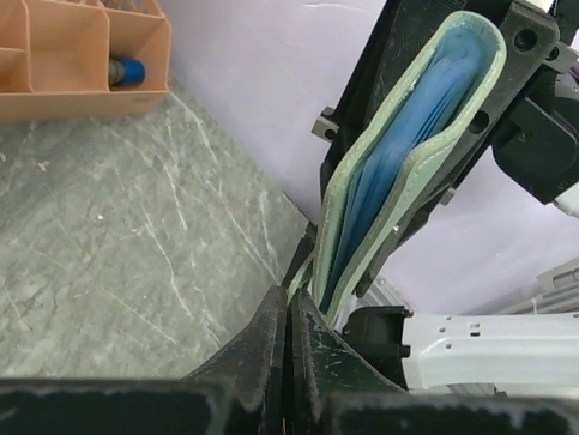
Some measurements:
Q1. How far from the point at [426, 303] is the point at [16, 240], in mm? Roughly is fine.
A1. 647 millimeters

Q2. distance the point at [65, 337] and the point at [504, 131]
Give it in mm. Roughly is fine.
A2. 355 millimeters

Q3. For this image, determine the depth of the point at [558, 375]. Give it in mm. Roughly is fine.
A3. 388 millimeters

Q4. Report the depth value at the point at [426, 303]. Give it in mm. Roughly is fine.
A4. 814 millimeters

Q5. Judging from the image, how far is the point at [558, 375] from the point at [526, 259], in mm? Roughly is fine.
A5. 357 millimeters

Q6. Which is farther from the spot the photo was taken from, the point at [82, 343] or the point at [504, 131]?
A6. the point at [82, 343]

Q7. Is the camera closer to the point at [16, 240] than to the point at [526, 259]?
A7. yes

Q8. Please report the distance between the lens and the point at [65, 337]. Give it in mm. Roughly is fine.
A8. 376 millimeters

